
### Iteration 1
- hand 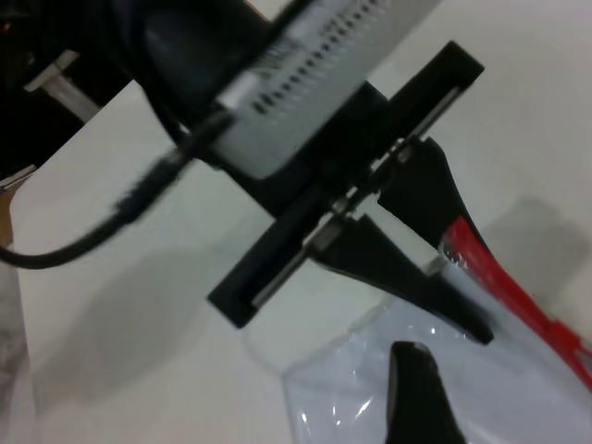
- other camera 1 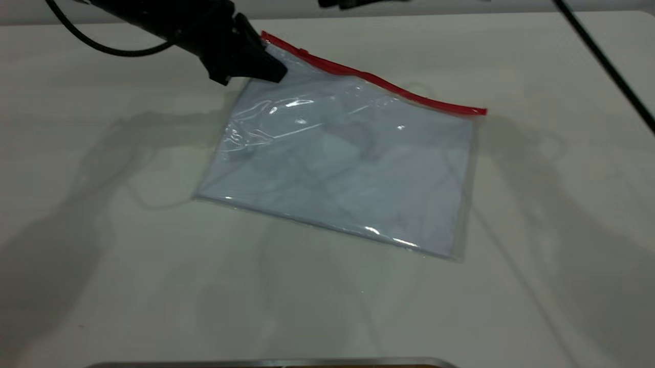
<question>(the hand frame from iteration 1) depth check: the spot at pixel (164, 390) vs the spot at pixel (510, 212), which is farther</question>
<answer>The spot at pixel (164, 390).</answer>

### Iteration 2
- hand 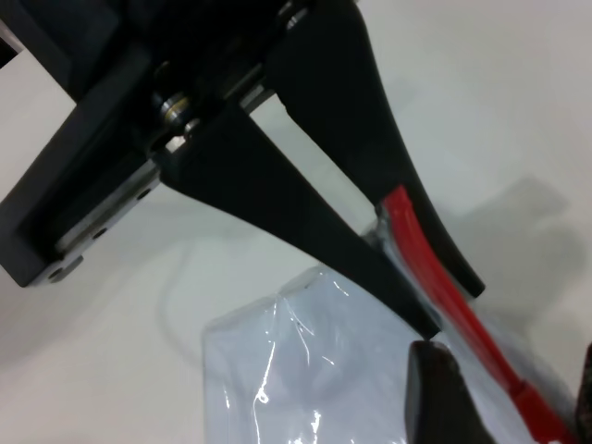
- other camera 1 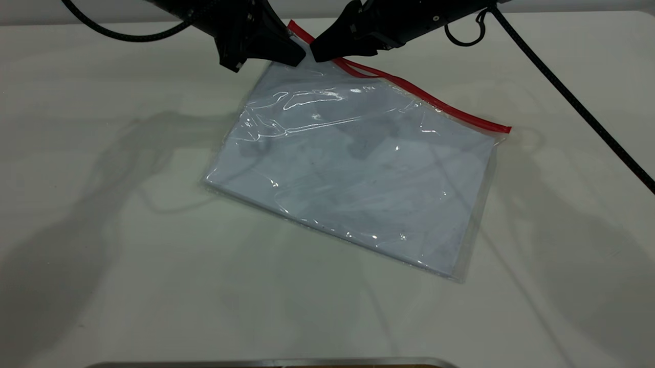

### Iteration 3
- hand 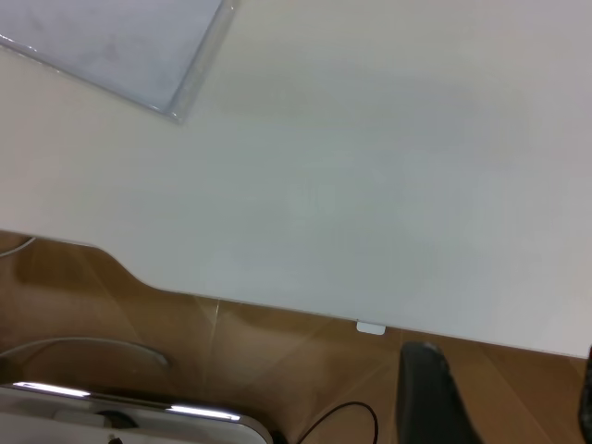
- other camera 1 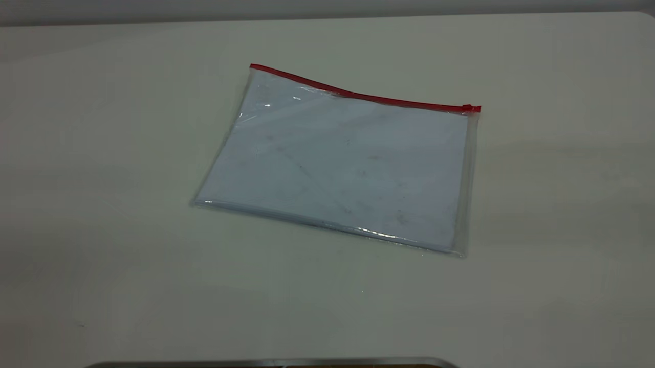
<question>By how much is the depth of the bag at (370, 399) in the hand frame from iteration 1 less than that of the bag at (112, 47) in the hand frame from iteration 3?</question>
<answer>0.129m.</answer>
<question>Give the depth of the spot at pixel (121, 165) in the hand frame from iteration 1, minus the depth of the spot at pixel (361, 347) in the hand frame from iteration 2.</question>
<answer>0.344m.</answer>
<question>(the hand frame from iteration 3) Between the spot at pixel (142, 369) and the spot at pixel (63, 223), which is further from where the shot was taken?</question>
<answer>The spot at pixel (142, 369).</answer>
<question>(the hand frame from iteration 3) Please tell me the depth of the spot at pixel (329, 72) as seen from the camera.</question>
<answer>0.456m.</answer>
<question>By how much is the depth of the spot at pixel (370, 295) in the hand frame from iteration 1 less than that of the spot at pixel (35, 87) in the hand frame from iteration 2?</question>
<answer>0.205m.</answer>
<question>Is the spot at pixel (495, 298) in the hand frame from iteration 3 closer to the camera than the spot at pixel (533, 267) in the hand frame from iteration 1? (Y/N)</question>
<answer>N.</answer>
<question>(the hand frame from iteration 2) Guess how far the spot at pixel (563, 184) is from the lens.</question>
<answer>0.264m.</answer>
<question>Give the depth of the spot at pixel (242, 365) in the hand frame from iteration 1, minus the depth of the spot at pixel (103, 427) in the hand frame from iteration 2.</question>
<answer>0.072m.</answer>
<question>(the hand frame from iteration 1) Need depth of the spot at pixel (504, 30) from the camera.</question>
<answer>0.416m.</answer>
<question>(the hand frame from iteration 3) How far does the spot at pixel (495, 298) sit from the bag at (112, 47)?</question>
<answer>0.360m.</answer>
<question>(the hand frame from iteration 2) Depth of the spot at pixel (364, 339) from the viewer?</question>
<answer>0.269m.</answer>
